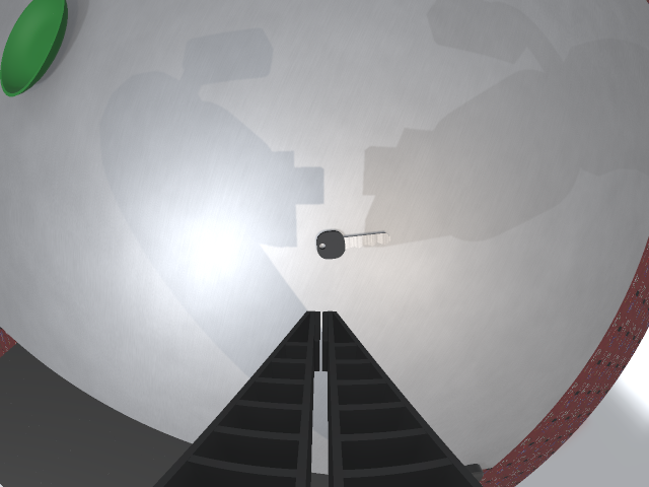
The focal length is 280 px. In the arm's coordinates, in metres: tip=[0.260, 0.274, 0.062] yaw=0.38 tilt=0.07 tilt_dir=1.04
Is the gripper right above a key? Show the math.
Key: pixel (344, 242)
Spot straight below the gripper: (316, 265)
Offset right in the image ≈ 0.017 m
Offset up in the image ≈ 0.017 m
Image right, in the arm's axes = (cos(yaw), sin(yaw)) = (cos(0.38), sin(0.38)) = (0.929, 0.371)
Image up, in the arm's axes = (-sin(yaw), cos(yaw)) = (-0.371, 0.929)
Move = offset right × image right + offset up × image up = 0.017 × (0.929, 0.371) + 0.017 × (-0.371, 0.929) = (0.009, 0.022) m
Goal = tip + move = (0.260, 0.274) + (0.009, 0.022) = (0.269, 0.296) m
Length of the move = √(0.009² + 0.022²) = 0.024 m
Lined up (within 0.02 m)? 0.024 ≥ 0.02, so no
